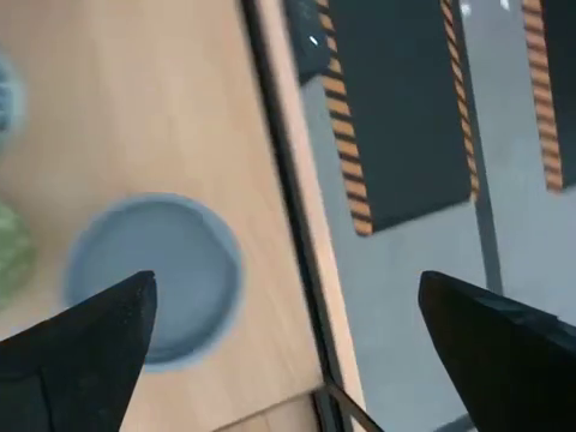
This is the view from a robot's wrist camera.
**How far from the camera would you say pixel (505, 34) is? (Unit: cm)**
134.4

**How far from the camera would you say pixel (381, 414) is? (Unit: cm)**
129.1

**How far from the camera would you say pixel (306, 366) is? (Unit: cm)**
22.2

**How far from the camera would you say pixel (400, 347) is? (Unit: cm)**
129.7

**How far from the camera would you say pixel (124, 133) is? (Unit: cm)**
18.1

